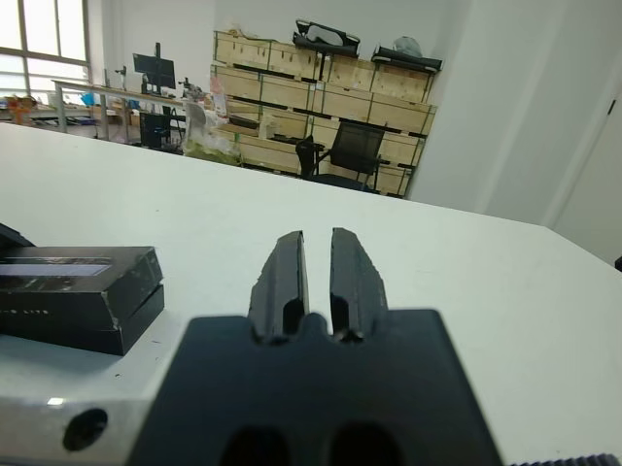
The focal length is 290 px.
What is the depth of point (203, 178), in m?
0.578
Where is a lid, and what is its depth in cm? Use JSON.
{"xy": [79, 270], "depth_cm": 16.6}
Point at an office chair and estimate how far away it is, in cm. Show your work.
Pixel: (348, 150)
Edges: (297, 149), (378, 159)
Apparent size = √((378 − 297)² + (159 − 149)²) = 82 px
Actual size ≈ 71.0 cm
Distance = focal length × actual size ÷ apparent size = 290 × 71.0 ÷ 82 = 251.1 cm
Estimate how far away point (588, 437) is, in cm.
16.9
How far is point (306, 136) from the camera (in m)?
2.859
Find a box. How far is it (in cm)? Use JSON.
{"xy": [90, 320], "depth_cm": 15.6}
